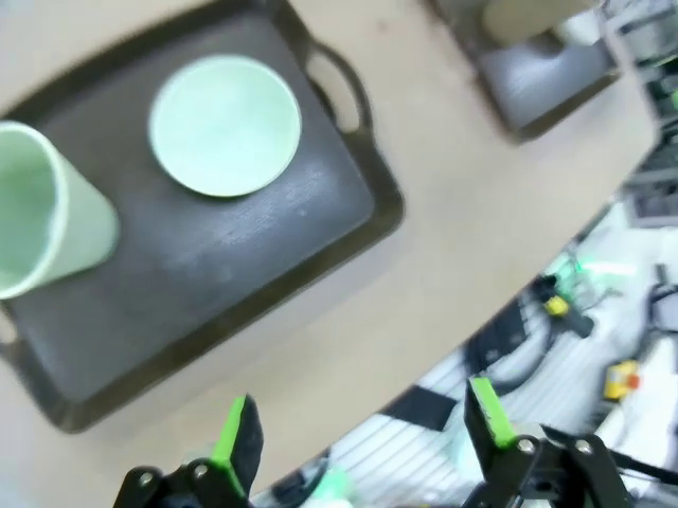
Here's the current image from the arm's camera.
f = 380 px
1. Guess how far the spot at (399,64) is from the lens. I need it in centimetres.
The camera is 37.6 centimetres from the spot at (399,64).
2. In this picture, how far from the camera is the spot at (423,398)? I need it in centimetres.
The camera is 55.3 centimetres from the spot at (423,398).
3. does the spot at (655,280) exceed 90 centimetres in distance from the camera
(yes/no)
No.
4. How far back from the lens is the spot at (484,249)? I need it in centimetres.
Looks like 42.0 centimetres.
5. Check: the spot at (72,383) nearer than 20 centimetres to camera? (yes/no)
No.
